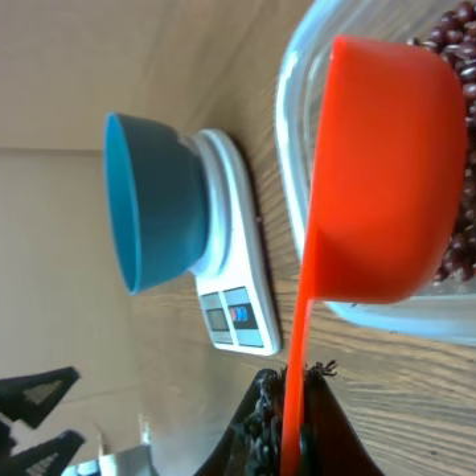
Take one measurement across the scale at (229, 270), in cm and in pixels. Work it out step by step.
Physical span ≈ 20.9 cm
Edges: (201, 131), (245, 352)
Span in the image = √((245 − 201)² + (352 − 131)²) = 225 px
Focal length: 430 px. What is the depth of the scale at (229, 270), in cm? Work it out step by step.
Distance from the camera = focal length × physical span ÷ span in the image = 430 × 20.9 ÷ 225 = 39.9 cm
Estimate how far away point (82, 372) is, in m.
1.02
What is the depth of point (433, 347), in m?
0.22
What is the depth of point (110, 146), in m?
0.43
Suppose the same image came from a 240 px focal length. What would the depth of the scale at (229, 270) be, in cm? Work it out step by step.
Distance from the camera = focal length × physical span ÷ span in the image = 240 × 20.9 ÷ 225 = 22.3 cm
